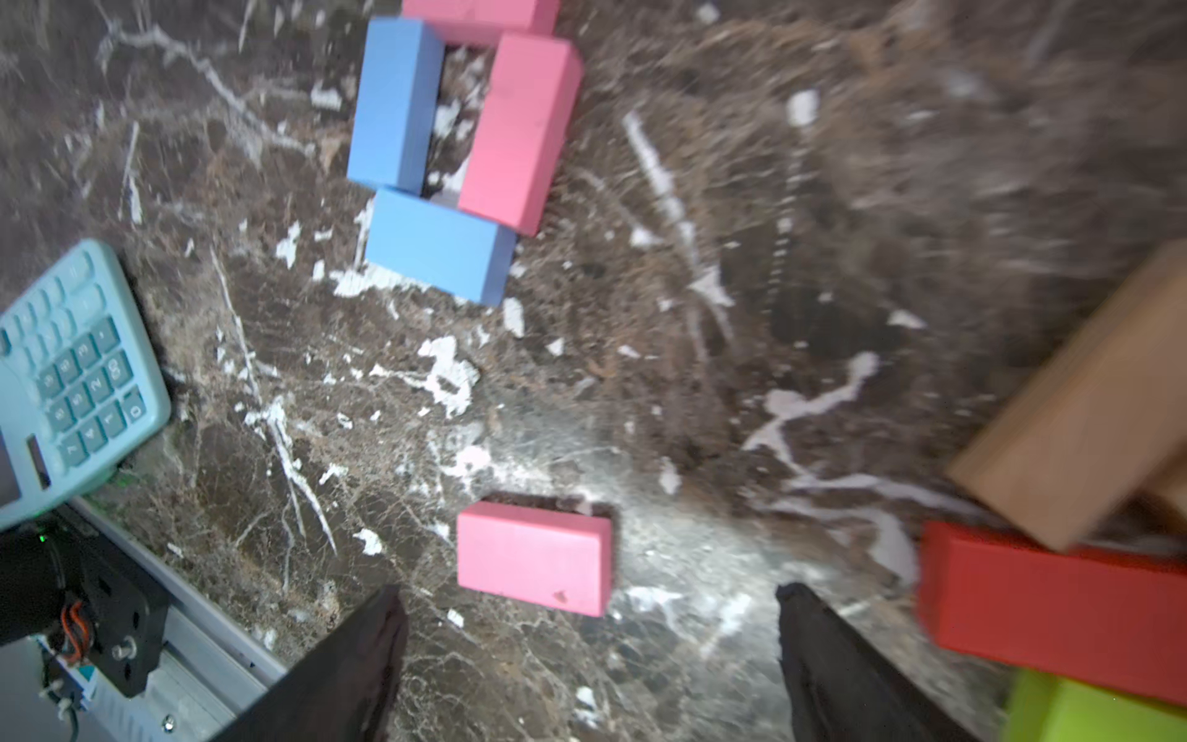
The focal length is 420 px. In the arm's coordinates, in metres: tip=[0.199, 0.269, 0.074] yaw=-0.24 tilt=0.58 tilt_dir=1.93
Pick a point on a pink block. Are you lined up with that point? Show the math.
Pink block: at (533, 554)
Going straight down, the gripper lands at: (650, 518)
Offset right in the image ≈ -0.041 m
Offset up in the image ≈ -0.013 m
Image right, in the arm's axes = (cos(yaw), sin(yaw)) = (cos(-0.24), sin(-0.24)) = (0.971, -0.238)
Image up, in the arm's axes = (-sin(yaw), cos(yaw)) = (0.238, 0.971)
Move = offset right * image right + offset up * image up = -0.041 * (0.971, -0.238) + (-0.013) * (0.238, 0.971) = (-0.043, -0.003) m
Target = tip + move = (0.199, 0.269) + (-0.043, -0.003) = (0.156, 0.266) m
Distance to move = sqrt((-0.043)^2 + (-0.003)^2) = 0.043 m
Lined up (within 0.02 m)? 0.043 >= 0.02, so no
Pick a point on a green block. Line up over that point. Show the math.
Green block: at (1061, 709)
Going straight down, the gripper lands at: (650, 518)
Offset right in the image ≈ 0.110 m
Offset up in the image ≈ -0.030 m
Image right, in the arm's axes = (cos(yaw), sin(yaw)) = (cos(-0.24), sin(-0.24)) = (0.971, -0.238)
Image up, in the arm's axes = (-sin(yaw), cos(yaw)) = (0.238, 0.971)
Move = offset right * image right + offset up * image up = 0.110 * (0.971, -0.238) + (-0.030) * (0.238, 0.971) = (0.100, -0.055) m
Target = tip + move = (0.199, 0.269) + (0.100, -0.055) = (0.299, 0.214) m
Distance to move = sqrt(0.100^2 + (-0.055)^2) = 0.114 m
Already lined up (within 0.02 m)? 0.114 >= 0.02, so no
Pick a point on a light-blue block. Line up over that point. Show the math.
Light-blue block: at (405, 50)
Going straight down, the gripper lands at: (650, 518)
Offset right in the image ≈ -0.094 m
Offset up in the image ≈ 0.169 m
Image right, in the arm's axes = (cos(yaw), sin(yaw)) = (cos(-0.24), sin(-0.24)) = (0.971, -0.238)
Image up, in the arm's axes = (-sin(yaw), cos(yaw)) = (0.238, 0.971)
Move = offset right * image right + offset up * image up = -0.094 * (0.971, -0.238) + 0.169 * (0.238, 0.971) = (-0.051, 0.186) m
Target = tip + move = (0.199, 0.269) + (-0.051, 0.186) = (0.148, 0.455) m
Distance to move = sqrt((-0.051)^2 + 0.186^2) = 0.193 m
Already lined up (within 0.02 m)? 0.193 >= 0.02, so no
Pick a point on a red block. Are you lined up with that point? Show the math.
Red block: at (1082, 614)
Going straight down, the gripper lands at: (650, 518)
Offset right in the image ≈ 0.112 m
Offset up in the image ≈ -0.004 m
Image right, in the arm's axes = (cos(yaw), sin(yaw)) = (cos(-0.24), sin(-0.24)) = (0.971, -0.238)
Image up, in the arm's axes = (-sin(yaw), cos(yaw)) = (0.238, 0.971)
Move = offset right * image right + offset up * image up = 0.112 * (0.971, -0.238) + (-0.004) * (0.238, 0.971) = (0.108, -0.031) m
Target = tip + move = (0.199, 0.269) + (0.108, -0.031) = (0.307, 0.238) m
Distance to move = sqrt(0.108^2 + (-0.031)^2) = 0.112 m
Lined up (within 0.02 m)? 0.112 >= 0.02, so no
